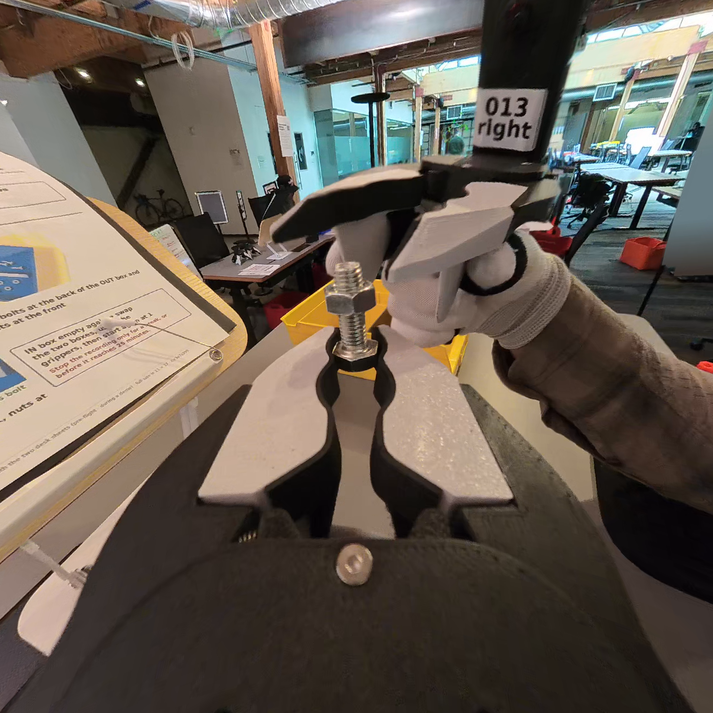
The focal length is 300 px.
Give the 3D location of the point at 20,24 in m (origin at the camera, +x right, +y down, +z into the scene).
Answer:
(-4.410, -4.356, 3.928)

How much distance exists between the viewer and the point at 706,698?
20.4 cm

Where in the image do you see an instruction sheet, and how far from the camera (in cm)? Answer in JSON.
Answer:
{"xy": [96, 309], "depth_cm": 26.3}

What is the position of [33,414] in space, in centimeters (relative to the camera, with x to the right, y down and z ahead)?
(-22.1, 4.0, 20.5)

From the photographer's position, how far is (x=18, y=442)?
0.194 metres

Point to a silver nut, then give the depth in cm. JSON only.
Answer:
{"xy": [349, 301], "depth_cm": 9.4}

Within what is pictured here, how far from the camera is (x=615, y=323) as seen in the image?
23.8 cm

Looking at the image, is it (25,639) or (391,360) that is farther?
(25,639)

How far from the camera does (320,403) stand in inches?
3.40

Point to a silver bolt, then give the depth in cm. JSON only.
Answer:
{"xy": [350, 328], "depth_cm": 10.4}

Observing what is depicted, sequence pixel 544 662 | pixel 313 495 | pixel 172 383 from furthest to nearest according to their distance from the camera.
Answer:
1. pixel 172 383
2. pixel 313 495
3. pixel 544 662

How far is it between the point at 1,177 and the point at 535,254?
18.11 inches

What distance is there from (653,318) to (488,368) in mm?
3320

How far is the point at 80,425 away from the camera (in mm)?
215

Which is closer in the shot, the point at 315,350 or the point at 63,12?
the point at 315,350

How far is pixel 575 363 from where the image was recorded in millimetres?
242

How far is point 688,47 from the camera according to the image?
4727 mm

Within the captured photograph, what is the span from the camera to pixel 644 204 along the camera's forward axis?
15.605ft

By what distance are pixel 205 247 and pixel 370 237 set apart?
327.1 cm

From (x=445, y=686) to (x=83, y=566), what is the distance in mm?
427
